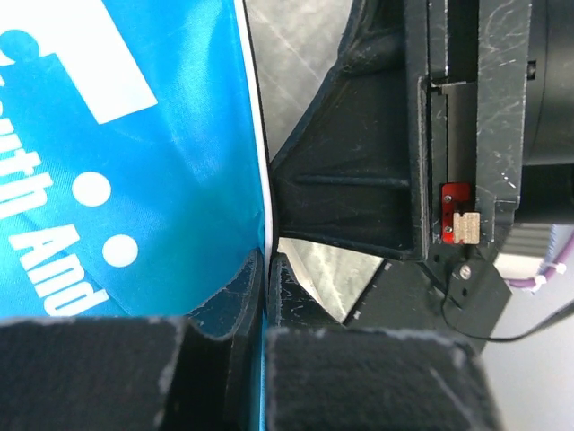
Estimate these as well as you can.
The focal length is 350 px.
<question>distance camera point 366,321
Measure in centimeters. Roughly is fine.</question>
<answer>The depth is 22 cm.</answer>
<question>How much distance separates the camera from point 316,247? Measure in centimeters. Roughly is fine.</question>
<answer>21 cm.</answer>
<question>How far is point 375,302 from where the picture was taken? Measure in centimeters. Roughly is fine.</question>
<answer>22 cm from the camera.</answer>
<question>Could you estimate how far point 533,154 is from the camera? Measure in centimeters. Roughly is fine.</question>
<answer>10 cm from the camera.</answer>
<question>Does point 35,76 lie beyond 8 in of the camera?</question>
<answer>No</answer>
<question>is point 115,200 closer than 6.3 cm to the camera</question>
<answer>No</answer>
